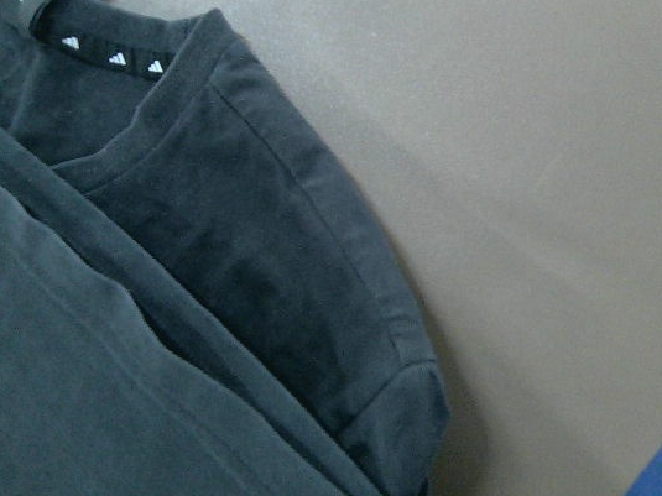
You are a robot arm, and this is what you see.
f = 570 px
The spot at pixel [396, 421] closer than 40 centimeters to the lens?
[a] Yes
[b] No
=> [a] Yes
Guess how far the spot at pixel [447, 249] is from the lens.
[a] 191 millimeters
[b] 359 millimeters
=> [a] 191 millimeters
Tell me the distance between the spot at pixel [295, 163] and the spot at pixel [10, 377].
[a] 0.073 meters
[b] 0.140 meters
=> [b] 0.140 meters
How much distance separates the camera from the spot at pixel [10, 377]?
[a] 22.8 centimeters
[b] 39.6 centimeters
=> [a] 22.8 centimeters
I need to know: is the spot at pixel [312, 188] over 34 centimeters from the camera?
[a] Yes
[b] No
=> [b] No
